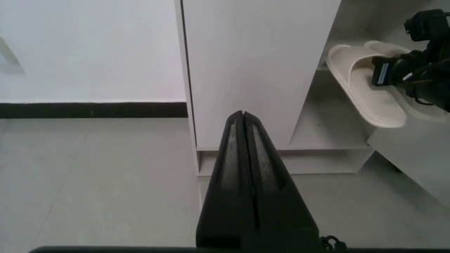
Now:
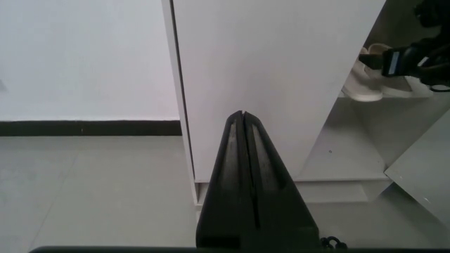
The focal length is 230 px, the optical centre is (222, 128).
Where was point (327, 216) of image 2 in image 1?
[316, 184]
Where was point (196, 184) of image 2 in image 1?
[198, 152]
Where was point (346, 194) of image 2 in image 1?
[333, 165]
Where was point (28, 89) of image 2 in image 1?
[45, 73]
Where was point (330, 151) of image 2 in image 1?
[317, 124]
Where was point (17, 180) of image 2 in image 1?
[35, 156]
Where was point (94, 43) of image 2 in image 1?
[107, 29]
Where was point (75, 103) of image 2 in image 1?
[87, 86]
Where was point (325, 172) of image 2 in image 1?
[312, 141]
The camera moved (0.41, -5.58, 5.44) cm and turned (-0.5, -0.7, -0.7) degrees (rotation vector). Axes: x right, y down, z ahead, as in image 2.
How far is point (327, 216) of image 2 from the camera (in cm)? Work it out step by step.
In image 1: (316, 184)
Lens distortion: small
With the camera's turn undone = (316, 184) rotated by (0.5, 0.7, 0.7) degrees = (318, 183)
Parallax in y = 183 - 216 = -33 px
Pixels from centre = 183 - 128 = 55 px
Depth = (focal length * move down - pixels from centre * move ahead) / parallax = (230 * (-5.58) - 55 * 5.44) / (-33) = (-1283.4 - 299.2) / (-33) = -1582.6 / (-33) = 48.0 cm
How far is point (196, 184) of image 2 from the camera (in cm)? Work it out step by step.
In image 1: (198, 152)
Lens distortion: small
With the camera's turn undone = (198, 152) rotated by (0.5, 0.7, 0.7) degrees = (201, 150)
Parallax in y = 150 - 184 = -34 px
Pixels from centre = 150 - 128 = 22 px
Depth = (focal length * move down - pixels from centre * move ahead) / parallax = (230 * (-5.58) - 22 * 5.44) / (-34) = (-1283.4 - 119.68) / (-34) = -1403.08 / (-34) = 41.3 cm
